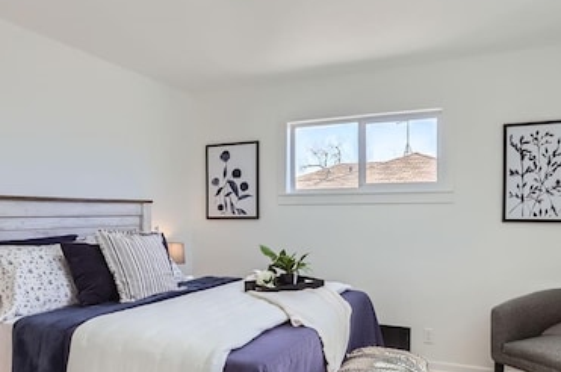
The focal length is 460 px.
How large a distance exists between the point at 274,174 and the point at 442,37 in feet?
5.98

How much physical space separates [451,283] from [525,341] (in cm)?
73

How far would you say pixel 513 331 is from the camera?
3034mm

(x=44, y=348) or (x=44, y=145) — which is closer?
(x=44, y=348)

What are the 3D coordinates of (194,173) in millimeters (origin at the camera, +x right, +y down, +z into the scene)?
(-870, -118, 4685)

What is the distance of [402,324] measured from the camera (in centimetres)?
371

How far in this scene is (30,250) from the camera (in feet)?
8.27

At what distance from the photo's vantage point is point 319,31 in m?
3.10

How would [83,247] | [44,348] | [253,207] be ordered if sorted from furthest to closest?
[253,207] → [83,247] → [44,348]

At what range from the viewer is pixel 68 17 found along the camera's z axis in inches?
114

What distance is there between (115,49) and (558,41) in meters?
3.15

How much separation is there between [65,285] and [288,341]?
1360 millimetres

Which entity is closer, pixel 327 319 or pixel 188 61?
pixel 327 319

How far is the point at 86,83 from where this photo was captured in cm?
353

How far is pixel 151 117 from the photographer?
422 cm

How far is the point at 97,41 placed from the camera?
3.31 metres

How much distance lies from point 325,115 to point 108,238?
87.1 inches

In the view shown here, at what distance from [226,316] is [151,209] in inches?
89.0

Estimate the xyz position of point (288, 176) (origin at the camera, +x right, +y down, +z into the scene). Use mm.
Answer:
(69, -80, 4286)

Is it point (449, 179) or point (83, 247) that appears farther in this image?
point (449, 179)

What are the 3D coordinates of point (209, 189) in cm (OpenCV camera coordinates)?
(-71, 5, 460)

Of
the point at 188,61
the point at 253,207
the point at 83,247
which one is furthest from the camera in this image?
the point at 253,207

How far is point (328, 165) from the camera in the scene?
4.19m
